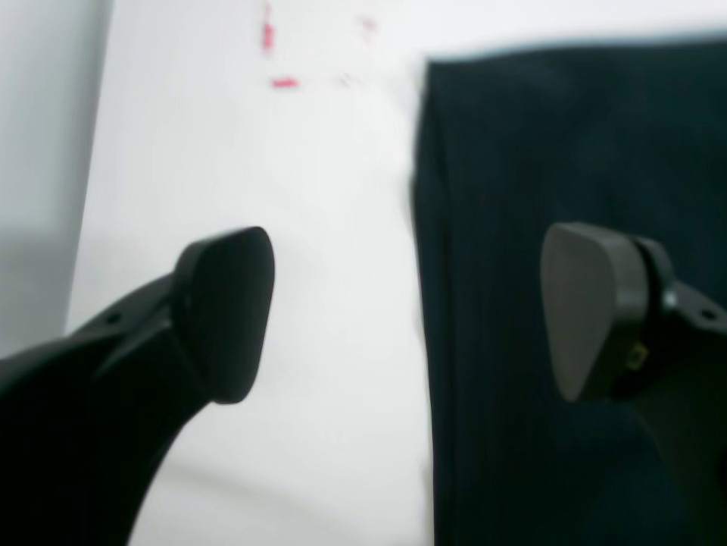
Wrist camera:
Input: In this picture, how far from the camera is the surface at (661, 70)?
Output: I'd estimate 0.208 m.
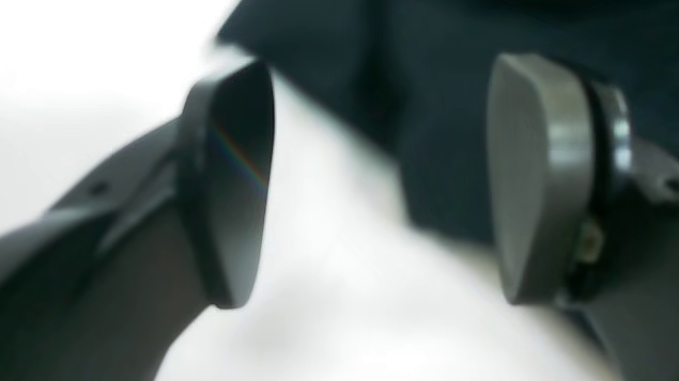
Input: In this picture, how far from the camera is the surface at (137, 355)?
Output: I'd estimate 0.088 m.
